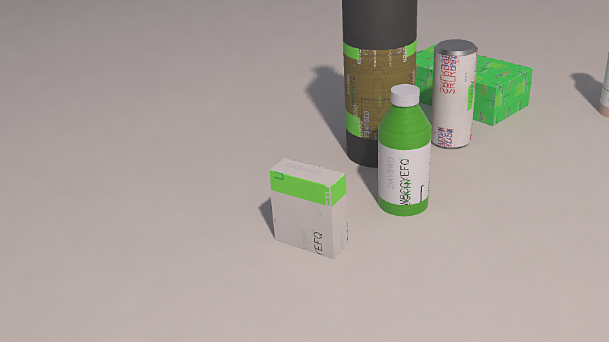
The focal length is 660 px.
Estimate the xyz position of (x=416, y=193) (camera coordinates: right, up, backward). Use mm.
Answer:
(122, -25, -720)

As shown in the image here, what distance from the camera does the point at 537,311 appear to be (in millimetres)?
587

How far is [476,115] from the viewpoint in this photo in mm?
928

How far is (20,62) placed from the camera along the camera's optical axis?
4.169 ft

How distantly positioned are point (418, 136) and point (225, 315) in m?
0.267

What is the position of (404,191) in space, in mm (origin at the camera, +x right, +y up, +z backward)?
(108, -23, -716)

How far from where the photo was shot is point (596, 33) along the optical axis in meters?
1.221

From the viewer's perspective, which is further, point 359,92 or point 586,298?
point 359,92

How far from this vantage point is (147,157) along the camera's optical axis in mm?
892

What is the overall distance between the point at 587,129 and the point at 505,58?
0.289 m

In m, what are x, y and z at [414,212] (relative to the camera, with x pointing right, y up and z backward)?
(0.123, -0.046, -0.732)

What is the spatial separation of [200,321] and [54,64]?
822 millimetres

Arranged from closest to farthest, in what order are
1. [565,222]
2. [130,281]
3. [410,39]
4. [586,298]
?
1. [586,298]
2. [130,281]
3. [565,222]
4. [410,39]

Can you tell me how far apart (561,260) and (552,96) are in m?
0.415

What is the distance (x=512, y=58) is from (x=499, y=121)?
262mm

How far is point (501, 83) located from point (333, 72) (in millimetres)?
324

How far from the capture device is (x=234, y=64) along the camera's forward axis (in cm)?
119.3

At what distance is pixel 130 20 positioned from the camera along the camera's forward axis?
1.481 metres

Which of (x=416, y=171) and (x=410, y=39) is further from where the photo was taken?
(x=410, y=39)

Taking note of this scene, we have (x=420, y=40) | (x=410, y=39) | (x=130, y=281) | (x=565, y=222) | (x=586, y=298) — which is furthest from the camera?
(x=420, y=40)

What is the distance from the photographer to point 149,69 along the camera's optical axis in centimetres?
119.5

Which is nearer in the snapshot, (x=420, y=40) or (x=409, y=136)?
(x=409, y=136)

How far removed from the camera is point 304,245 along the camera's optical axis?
2.252ft
